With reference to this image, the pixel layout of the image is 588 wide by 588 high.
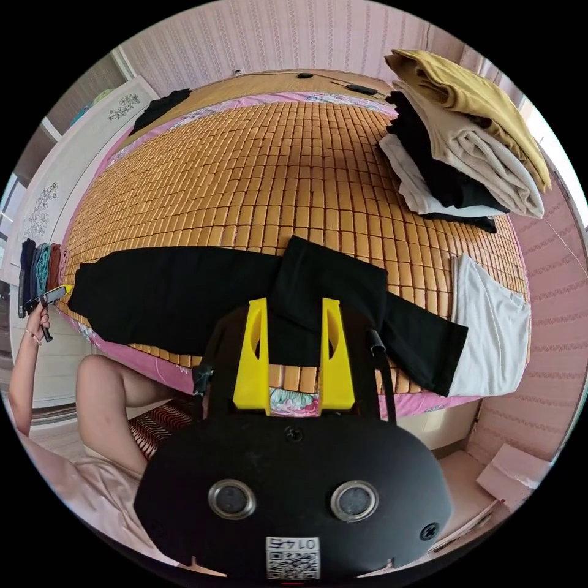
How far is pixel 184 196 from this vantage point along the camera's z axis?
1.072 ft

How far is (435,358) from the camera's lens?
0.750 feet

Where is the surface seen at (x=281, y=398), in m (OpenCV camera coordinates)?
(-0.023, 0.155, 0.248)

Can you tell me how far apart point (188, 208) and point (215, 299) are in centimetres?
23.9

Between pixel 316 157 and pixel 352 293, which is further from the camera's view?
pixel 316 157

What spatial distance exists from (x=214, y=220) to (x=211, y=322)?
19.9 centimetres

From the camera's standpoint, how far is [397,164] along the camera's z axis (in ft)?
0.897

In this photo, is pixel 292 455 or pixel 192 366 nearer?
pixel 292 455

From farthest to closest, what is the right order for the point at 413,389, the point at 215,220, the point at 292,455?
the point at 215,220 → the point at 413,389 → the point at 292,455

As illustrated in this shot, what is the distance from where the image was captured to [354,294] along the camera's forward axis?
255 millimetres

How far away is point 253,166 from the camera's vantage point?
325 millimetres

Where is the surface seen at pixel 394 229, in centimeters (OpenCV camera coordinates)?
(18.7, -13.4, 27.9)

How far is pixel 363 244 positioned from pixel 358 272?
0.187 ft

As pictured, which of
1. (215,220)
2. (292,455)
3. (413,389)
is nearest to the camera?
(292,455)

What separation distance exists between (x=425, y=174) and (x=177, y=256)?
52.8cm

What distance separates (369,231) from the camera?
279 millimetres

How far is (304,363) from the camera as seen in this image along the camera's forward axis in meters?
0.248

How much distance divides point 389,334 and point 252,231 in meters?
0.289

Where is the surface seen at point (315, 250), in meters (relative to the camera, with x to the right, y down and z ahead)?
(0.032, -0.082, 0.273)

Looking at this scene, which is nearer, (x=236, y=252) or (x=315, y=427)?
(x=315, y=427)

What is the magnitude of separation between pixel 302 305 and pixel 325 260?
81mm

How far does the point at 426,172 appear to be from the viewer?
0.222 meters

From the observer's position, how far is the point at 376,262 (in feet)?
0.885
